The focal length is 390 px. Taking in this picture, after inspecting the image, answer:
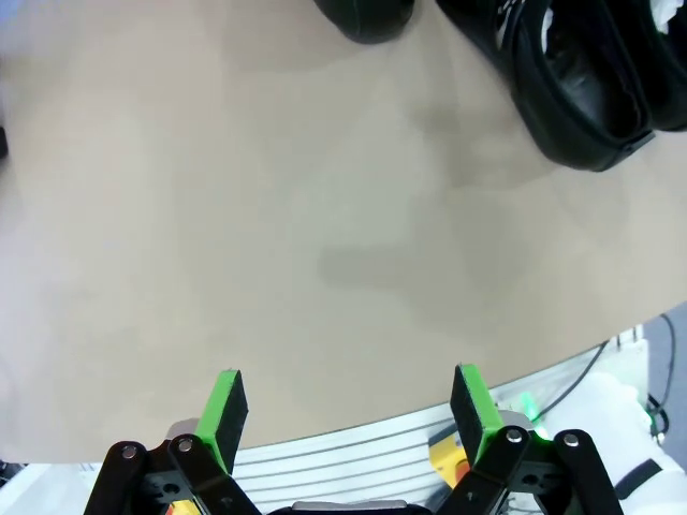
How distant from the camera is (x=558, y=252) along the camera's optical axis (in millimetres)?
291

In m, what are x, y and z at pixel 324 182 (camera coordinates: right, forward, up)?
(-0.015, 0.296, 0.064)

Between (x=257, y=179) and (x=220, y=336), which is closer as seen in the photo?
(x=257, y=179)

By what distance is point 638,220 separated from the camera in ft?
0.902

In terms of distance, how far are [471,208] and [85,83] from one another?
1.239ft

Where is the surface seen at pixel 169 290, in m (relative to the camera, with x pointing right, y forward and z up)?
(-0.160, 0.332, -0.023)

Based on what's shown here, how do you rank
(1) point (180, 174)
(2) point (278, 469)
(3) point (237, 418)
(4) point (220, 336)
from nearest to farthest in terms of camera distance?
(3) point (237, 418), (1) point (180, 174), (4) point (220, 336), (2) point (278, 469)

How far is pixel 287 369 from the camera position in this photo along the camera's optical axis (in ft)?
1.114

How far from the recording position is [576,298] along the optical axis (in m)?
0.298

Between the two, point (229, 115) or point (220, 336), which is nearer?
point (229, 115)

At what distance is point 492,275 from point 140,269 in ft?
1.028

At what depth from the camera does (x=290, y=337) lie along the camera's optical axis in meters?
0.331

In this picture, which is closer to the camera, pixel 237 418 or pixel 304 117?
pixel 237 418

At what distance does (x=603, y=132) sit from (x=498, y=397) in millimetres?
384

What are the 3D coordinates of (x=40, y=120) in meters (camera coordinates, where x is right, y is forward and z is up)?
(-0.325, 0.304, 0.155)

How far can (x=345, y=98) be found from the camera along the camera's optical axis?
27.9cm

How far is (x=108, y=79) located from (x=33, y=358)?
359 mm

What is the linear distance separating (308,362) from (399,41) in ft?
0.912

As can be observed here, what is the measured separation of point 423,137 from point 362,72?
0.227 ft

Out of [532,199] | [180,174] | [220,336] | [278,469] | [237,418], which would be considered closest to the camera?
[237,418]

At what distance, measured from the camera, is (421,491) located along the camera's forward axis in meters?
0.527

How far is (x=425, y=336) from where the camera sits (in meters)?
0.319

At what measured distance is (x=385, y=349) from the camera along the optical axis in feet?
1.067
